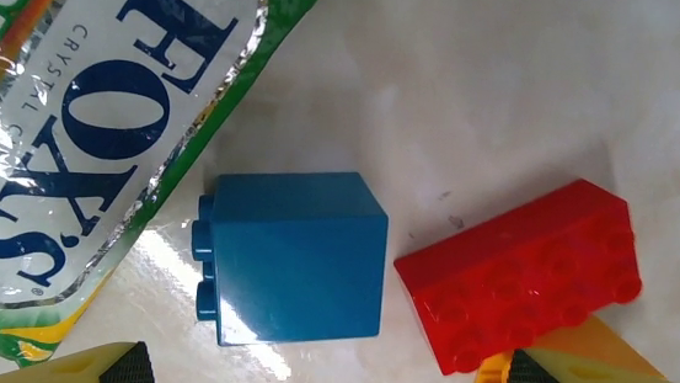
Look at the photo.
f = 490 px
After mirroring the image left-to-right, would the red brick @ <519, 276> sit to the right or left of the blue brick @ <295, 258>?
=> left
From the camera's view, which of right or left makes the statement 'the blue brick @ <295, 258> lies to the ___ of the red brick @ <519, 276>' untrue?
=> right
